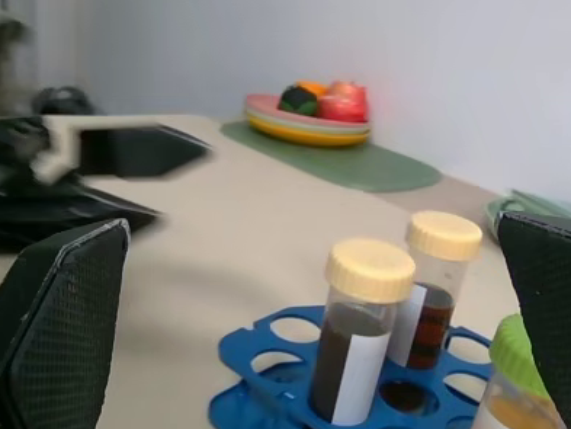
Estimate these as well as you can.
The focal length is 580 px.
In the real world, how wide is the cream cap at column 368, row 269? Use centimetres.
3.2 cm
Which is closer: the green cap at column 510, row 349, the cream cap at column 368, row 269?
Looks like the green cap.
